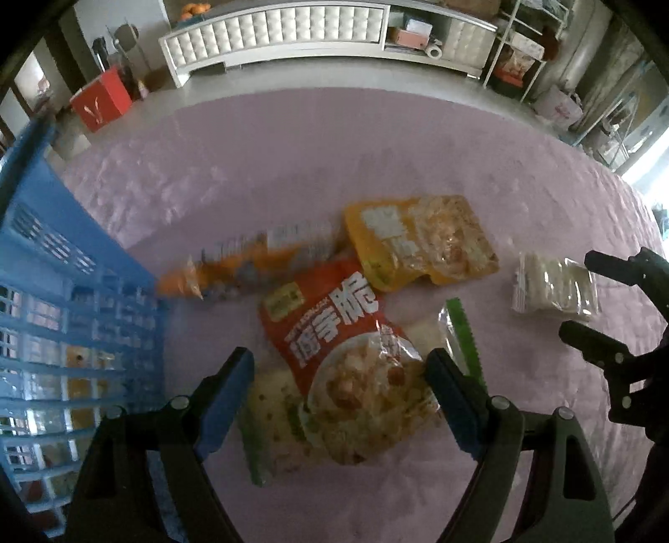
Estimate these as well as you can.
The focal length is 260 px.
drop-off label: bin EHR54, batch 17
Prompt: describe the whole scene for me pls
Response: Several snack packets lie on a table with a pinkish-purple cover, with a blue plastic basket at the left. Dark gripper fingers reach in from the bottom, and another dark gripper is at the right edge. A long low white cabinet and a metal shelf stand in the background.

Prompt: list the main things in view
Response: Snack packets, a basket, a covered table, dark gripper fingers, a low white cabinet, a red box and a metal shelf.

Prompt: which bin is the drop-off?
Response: bin EHR54

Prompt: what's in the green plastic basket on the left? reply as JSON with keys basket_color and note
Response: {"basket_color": "blue", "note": "the basket on the left is blue, not green; its contents are hard to make out through the slats"}

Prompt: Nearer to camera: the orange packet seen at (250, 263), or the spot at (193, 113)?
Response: the orange packet seen at (250, 263)

